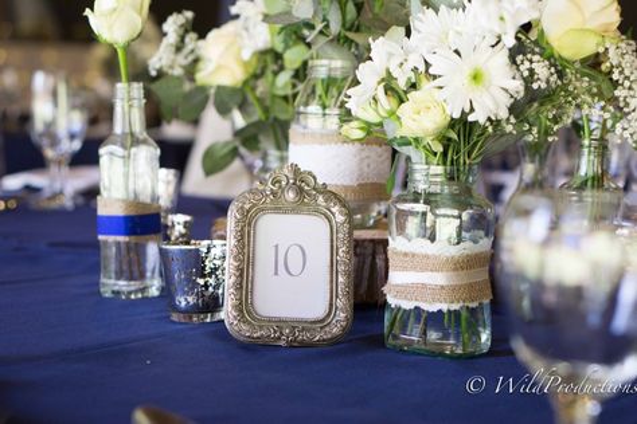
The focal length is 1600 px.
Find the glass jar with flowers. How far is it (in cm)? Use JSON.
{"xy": [336, 149], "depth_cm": 140.4}
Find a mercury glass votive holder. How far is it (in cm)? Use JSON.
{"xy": [195, 279], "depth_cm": 129.6}
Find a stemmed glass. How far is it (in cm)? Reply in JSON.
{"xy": [57, 133], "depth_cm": 223.2}
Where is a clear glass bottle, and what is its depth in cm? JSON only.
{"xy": [129, 189], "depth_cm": 141.5}
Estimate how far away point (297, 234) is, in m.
1.246
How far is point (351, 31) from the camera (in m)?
1.415
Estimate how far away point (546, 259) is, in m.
0.955
